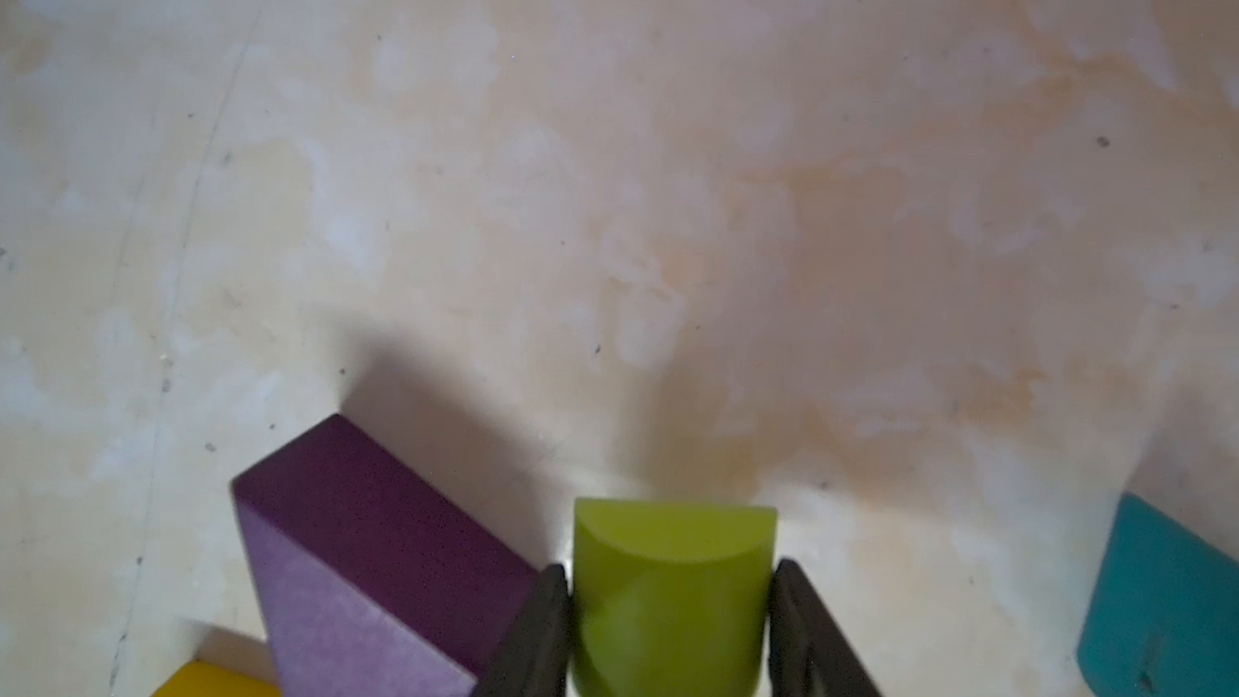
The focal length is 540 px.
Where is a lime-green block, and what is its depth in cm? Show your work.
Position in the image: (666, 621)
Edge pixels: (576, 617), (763, 626)
Span in pixels = sqrt((763 - 576)^2 + (626 - 617)^2) = 187 px
Actual span ≈ 3.1 cm
Depth = focal length * actual span / span in pixels = 540 * 3.1 / 187 = 9.0 cm
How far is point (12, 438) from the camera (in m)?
0.125
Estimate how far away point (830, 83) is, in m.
0.106
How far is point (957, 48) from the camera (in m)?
0.105
